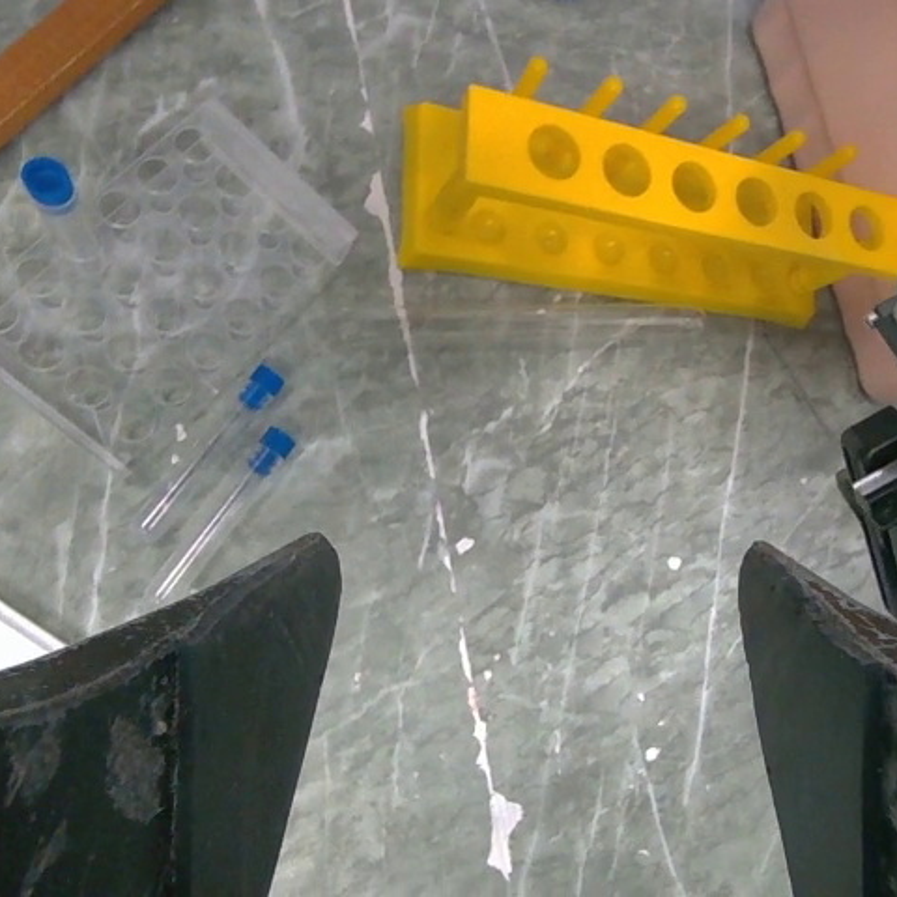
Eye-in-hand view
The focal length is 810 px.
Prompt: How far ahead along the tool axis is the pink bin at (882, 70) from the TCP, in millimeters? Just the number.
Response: 311

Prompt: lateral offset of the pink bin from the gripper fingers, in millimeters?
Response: right by 155

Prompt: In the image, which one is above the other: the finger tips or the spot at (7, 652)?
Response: the finger tips

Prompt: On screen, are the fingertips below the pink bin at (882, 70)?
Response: yes

